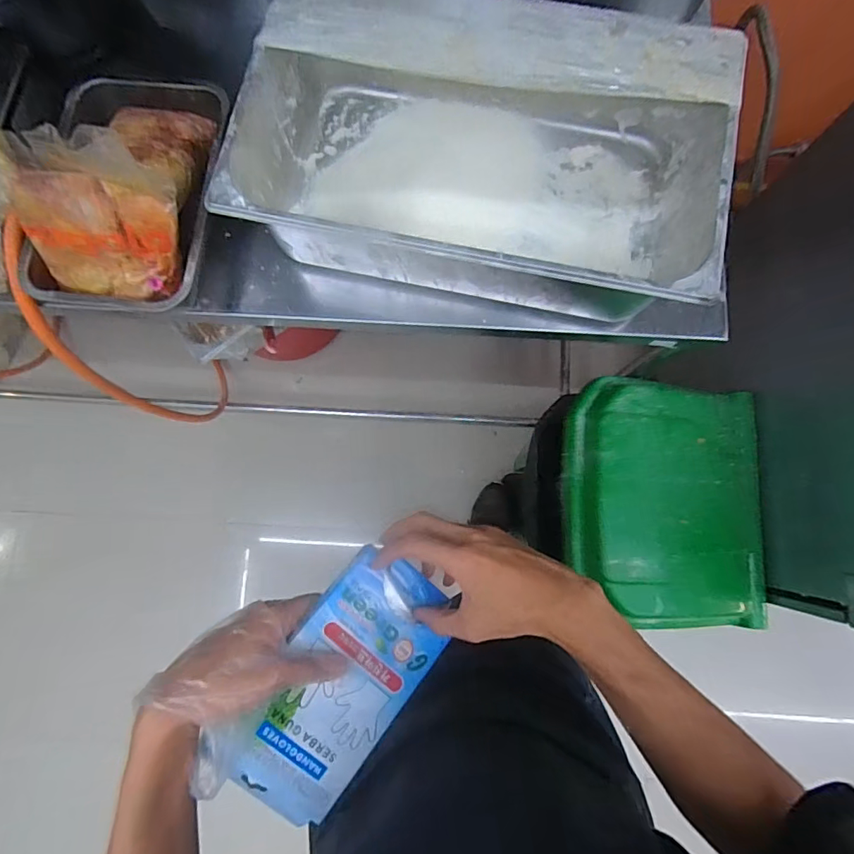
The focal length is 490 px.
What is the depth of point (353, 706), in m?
0.41
